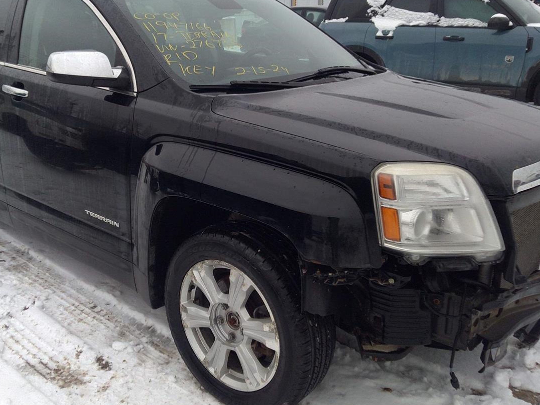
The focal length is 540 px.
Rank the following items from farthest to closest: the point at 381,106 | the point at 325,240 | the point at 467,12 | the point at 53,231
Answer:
the point at 467,12 > the point at 53,231 > the point at 381,106 > the point at 325,240

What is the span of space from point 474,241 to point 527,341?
120 centimetres

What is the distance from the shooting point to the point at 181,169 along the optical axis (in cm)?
237

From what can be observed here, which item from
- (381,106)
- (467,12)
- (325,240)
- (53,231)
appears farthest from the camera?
(467,12)

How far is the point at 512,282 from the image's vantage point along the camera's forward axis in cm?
209

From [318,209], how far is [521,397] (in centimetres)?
144

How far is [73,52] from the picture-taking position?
2.47 meters

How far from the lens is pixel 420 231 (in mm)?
1961

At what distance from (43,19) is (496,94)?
689cm

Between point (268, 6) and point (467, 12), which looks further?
point (467, 12)

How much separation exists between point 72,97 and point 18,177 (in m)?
0.79

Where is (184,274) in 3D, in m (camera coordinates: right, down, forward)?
(-0.40, 0.33, 2.50)

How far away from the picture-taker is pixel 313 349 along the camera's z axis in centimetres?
222

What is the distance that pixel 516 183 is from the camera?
81.3 inches

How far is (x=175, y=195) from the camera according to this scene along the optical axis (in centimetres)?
241

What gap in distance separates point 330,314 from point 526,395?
3.71 feet

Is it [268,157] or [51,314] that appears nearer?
[268,157]

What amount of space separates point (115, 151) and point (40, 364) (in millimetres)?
1182

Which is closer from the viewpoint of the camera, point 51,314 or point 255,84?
point 255,84

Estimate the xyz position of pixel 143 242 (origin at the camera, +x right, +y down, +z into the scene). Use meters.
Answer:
(-0.62, 0.19, 2.64)

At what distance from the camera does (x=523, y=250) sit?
7.41 ft

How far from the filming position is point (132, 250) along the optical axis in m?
2.74

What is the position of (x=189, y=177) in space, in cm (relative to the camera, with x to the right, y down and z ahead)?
(-35, -11, 233)
